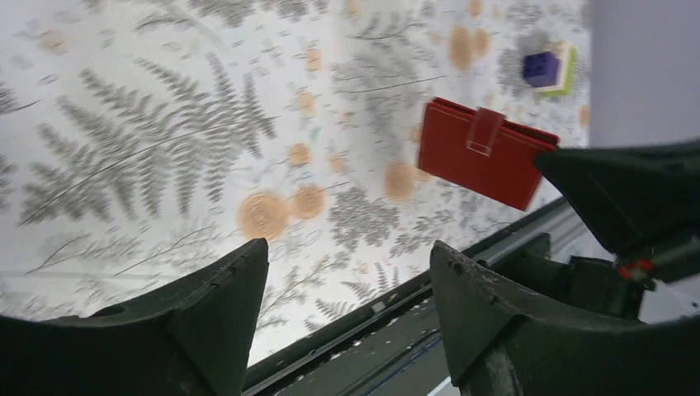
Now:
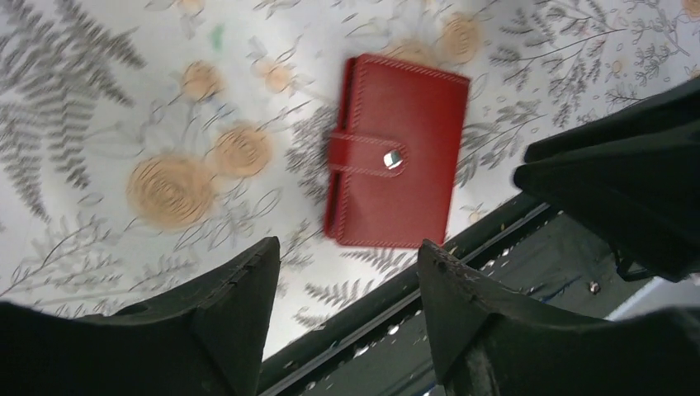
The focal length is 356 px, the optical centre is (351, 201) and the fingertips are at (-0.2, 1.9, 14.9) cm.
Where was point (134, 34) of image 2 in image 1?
[276, 119]
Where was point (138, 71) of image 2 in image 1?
[270, 140]
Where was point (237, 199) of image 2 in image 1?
[296, 231]
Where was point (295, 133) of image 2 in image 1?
[337, 198]
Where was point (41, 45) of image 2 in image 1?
[227, 112]
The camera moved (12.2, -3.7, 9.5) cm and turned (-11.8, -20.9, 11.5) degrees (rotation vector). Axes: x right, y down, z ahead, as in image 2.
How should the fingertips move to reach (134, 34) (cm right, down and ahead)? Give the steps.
In image 1: (276, 119)
Lens distortion: small
Corrected for the turn = (276, 119) rotated by (11.8, 20.9, -11.5) degrees = (383, 43)
Shift in x = 383 − 134 = 249 px
Pixels from centre = 383 − 351 = 32 px
Depth = (focal length × move right − pixels from centre × move ahead) / shift = (356 × 12.2 − 32 × 9.5) / 249 = (4343.2 − 304) / 249 = 4039.2 / 249 = 16.2 cm
Right of the camera ≈ -10.0 cm
Down from the camera ≈ -7.7 cm
Offset = (right, down, depth) − fingertips = (-10.0, -7.7, 16.2) − (-0.2, 1.9, 14.9) = (-9.8, -9.6, 1.3) cm
Between the fingers? no
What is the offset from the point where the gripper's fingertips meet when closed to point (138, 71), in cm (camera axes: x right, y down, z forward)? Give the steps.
In image 1: (270, 140)
Lens distortion: small
Corrected for the turn = (270, 140) rotated by (11.8, 20.9, -11.5) degrees = (382, 68)
Shift in x = 382 − 138 = 244 px
Pixels from centre = 382 − 351 = 31 px
Depth = (focal length × move right − pixels from centre × move ahead) / shift = (356 × 12.2 − 31 × 9.5) / 244 = (4343.2 − 294.5) / 244 = 4048.7 / 244 = 16.6 cm
Right of the camera ≈ -10.1 cm
Down from the camera ≈ -6.2 cm
Offset = (right, down, depth) − fingertips = (-10.1, -6.2, 16.6) − (-0.2, 1.9, 14.9) = (-9.9, -8.1, 1.7) cm
Between the fingers? no
